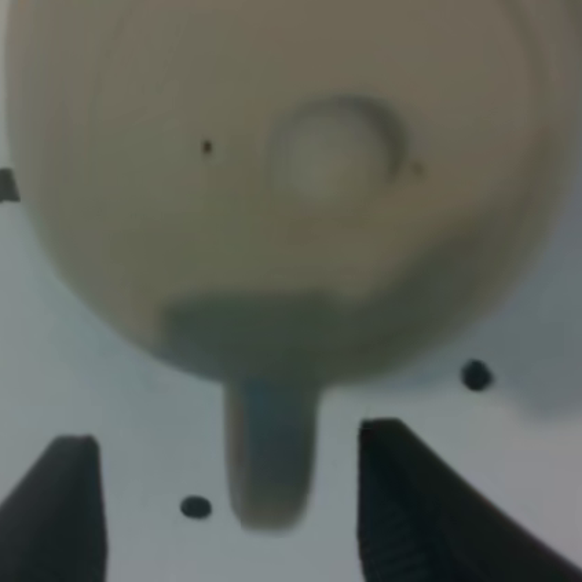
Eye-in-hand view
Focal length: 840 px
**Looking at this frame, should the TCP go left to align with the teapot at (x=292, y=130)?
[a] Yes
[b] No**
[b]

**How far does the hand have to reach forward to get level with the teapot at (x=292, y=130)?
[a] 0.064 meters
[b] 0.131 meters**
[a]

